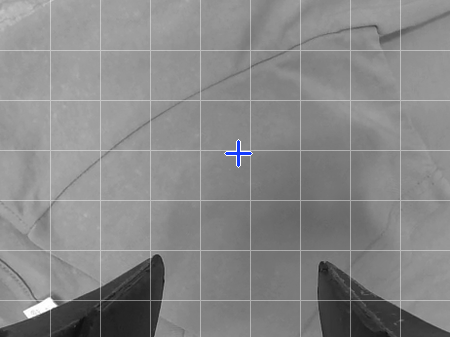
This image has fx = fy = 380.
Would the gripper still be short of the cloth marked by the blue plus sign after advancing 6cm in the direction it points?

yes

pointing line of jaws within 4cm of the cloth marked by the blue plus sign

yes

